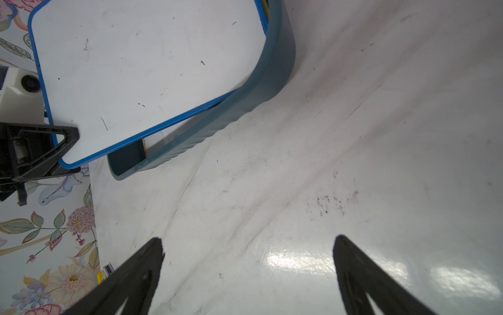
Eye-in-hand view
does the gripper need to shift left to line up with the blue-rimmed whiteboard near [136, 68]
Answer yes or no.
Yes
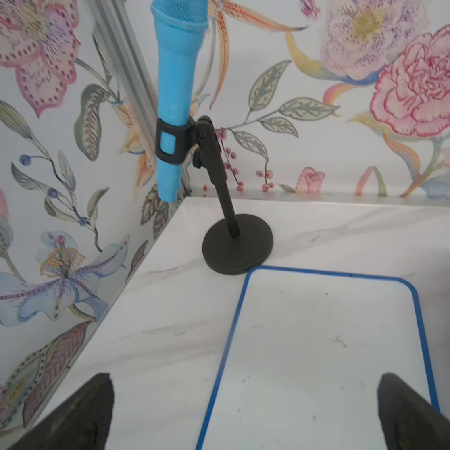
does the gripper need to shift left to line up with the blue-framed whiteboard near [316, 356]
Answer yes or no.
No
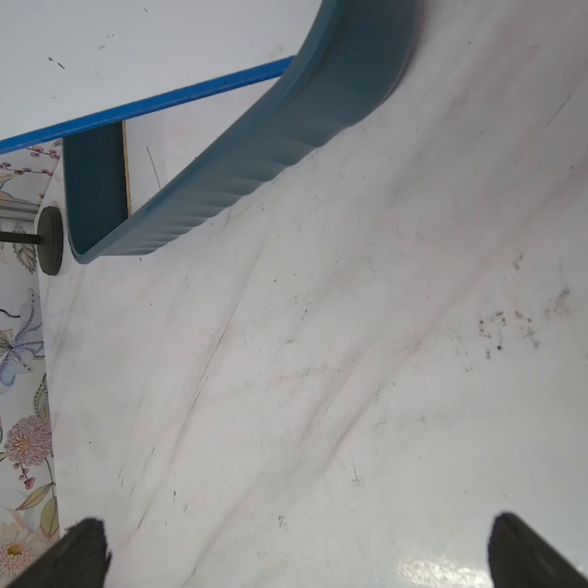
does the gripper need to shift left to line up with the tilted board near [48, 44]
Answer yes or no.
Yes
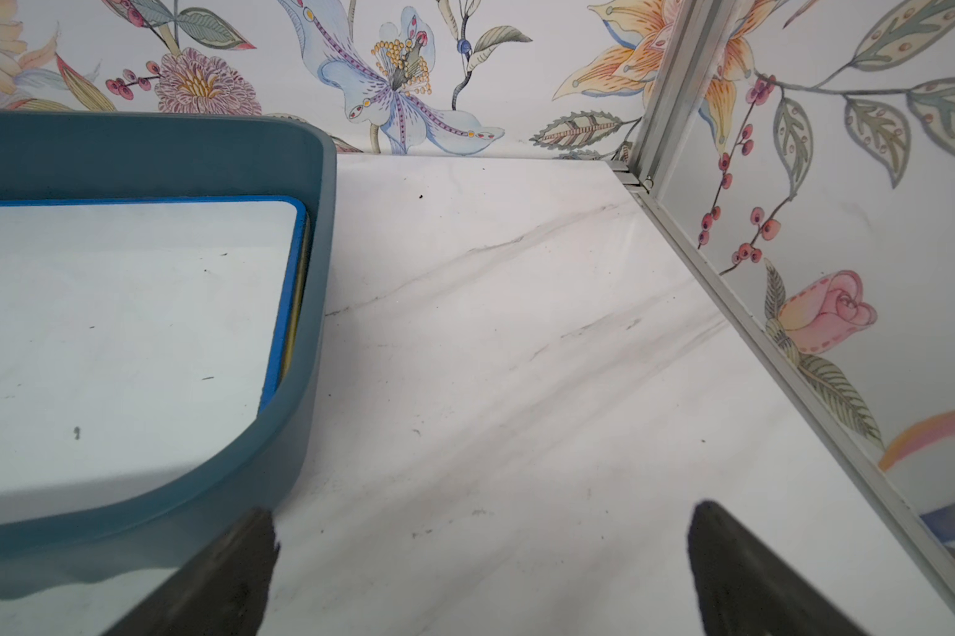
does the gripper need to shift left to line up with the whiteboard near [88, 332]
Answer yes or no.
Yes
